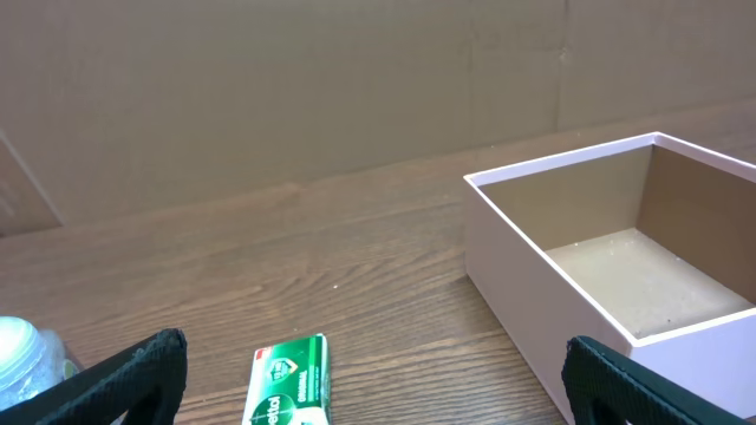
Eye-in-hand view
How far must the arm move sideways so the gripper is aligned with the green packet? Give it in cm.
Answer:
6.0 cm to the left
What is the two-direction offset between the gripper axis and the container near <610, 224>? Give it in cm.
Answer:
22.1 cm to the right and 9.8 cm down
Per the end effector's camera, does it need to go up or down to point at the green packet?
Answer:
Down
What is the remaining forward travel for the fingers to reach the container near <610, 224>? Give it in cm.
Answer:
25.4 cm
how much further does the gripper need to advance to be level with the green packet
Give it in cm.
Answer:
10.9 cm
